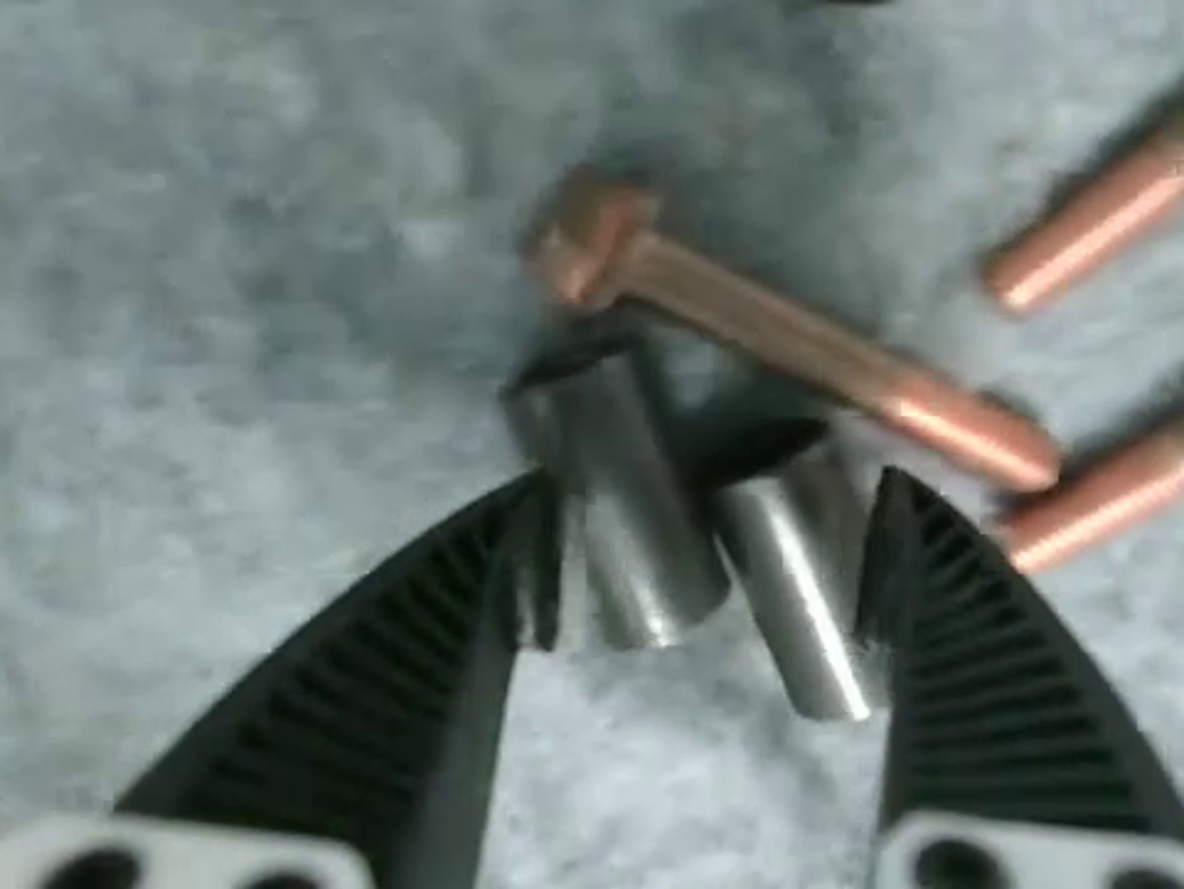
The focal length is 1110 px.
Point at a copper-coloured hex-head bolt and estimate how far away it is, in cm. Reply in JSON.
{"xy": [594, 249], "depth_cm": 12.4}
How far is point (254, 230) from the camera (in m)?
0.129
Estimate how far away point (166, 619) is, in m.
0.130
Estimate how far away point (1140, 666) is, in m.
0.153
